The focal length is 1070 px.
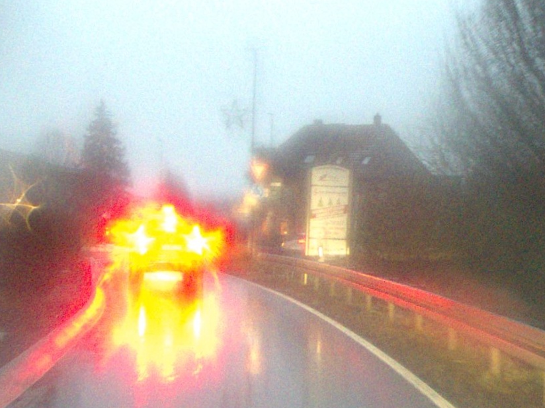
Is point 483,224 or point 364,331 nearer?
point 364,331

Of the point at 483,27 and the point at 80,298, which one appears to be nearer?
the point at 483,27

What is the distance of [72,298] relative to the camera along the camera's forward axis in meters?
20.2

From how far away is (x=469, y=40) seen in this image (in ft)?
50.5

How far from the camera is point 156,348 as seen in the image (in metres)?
28.4

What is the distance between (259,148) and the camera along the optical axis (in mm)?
42611

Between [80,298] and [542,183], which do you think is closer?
[542,183]

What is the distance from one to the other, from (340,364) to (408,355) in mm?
14740

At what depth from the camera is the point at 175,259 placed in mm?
28513

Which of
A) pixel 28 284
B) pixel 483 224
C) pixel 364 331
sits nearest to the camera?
pixel 364 331

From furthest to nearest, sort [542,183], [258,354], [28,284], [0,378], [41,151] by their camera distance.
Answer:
[258,354] → [41,151] → [28,284] → [542,183] → [0,378]

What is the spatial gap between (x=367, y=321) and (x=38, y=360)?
22.8 feet

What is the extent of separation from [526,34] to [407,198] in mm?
8843

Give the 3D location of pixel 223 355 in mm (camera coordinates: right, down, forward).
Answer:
(-1884, 5699, 42419)

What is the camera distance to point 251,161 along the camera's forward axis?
4263 cm

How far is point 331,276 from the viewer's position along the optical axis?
22.7 m

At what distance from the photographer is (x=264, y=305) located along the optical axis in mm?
42708

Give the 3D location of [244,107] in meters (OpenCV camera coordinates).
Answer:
(-1.06, -3.59, 42.50)

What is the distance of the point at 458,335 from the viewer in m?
13.1

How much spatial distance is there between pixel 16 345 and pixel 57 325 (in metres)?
2.47

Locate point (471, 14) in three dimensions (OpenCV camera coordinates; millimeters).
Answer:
(2880, -2623, 15319)

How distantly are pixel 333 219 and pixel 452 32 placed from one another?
13.2 meters

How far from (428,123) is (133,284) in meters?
9.24
